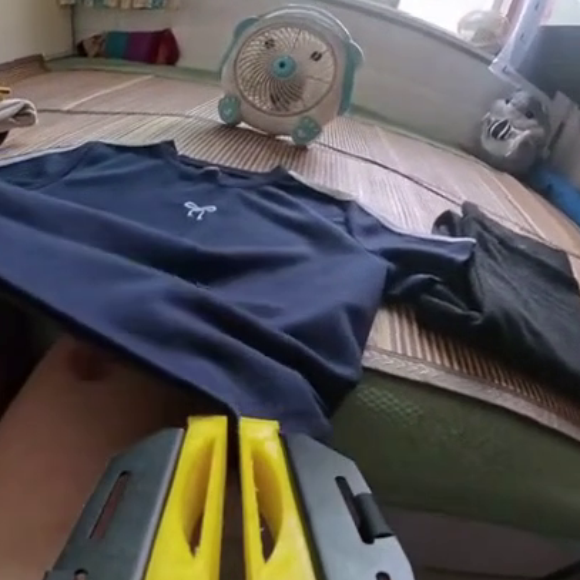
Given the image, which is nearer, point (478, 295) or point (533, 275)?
point (478, 295)

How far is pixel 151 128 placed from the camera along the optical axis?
84.1 cm

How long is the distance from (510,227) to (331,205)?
0.596 metres

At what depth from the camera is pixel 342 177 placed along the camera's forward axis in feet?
2.745

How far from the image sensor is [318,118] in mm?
934

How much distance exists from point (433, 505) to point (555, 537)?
0.745 feet

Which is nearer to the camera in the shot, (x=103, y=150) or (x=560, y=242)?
(x=103, y=150)

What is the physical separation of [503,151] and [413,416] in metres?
1.784

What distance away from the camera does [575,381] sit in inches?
17.36

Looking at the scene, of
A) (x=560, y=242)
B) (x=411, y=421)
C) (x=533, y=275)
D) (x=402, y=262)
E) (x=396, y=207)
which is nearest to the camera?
(x=411, y=421)

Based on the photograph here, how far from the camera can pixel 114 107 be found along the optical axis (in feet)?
3.277

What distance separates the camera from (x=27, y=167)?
0.555 m

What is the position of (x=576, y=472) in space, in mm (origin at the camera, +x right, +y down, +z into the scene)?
(369, 191, 395)

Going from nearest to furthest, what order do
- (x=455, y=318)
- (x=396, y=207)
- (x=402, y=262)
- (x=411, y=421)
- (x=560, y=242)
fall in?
(x=411, y=421) < (x=455, y=318) < (x=402, y=262) < (x=396, y=207) < (x=560, y=242)

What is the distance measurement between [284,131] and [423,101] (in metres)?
1.300

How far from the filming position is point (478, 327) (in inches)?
17.24

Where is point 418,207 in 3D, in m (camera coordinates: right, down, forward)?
(0.257, -0.177, 0.814)

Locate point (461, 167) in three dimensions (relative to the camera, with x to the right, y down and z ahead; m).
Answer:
(0.621, -0.482, 1.438)

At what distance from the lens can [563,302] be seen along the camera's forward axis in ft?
1.958

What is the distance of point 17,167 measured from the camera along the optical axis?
1.815 ft

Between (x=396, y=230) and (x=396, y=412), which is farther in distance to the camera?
(x=396, y=230)

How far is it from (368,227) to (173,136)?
469mm

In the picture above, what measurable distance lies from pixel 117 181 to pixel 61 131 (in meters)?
0.356
